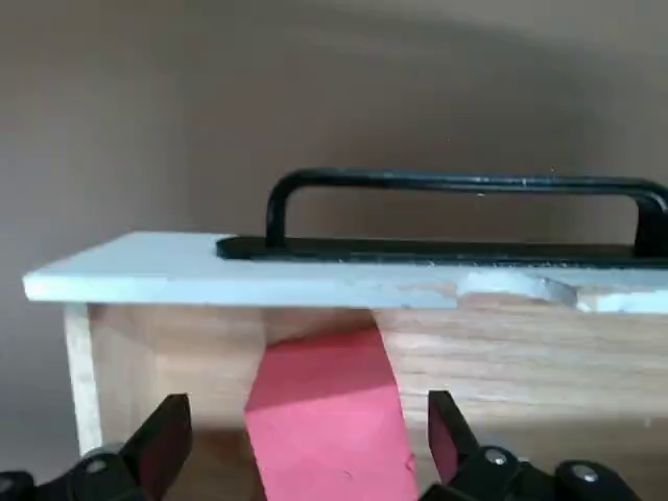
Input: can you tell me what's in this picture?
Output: a pink block sits between dark gripper fingers in front of an open wooden box with a chipped white top and a black handle, against a plain wall.
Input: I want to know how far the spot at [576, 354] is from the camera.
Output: Roughly 210 millimetres.
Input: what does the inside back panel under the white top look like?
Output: it's light wood with a visible grain running across it.
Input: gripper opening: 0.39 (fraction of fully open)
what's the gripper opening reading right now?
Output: the gripper opening reads 0.39 of fully open.
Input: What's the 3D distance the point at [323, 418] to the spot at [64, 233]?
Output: Around 267 millimetres, point to point.
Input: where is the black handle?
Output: it's on top of the white board, above the pink block.
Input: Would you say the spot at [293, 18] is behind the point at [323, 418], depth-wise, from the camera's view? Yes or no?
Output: Yes.
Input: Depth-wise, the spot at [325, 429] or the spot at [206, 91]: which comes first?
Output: The spot at [325, 429] is closer.
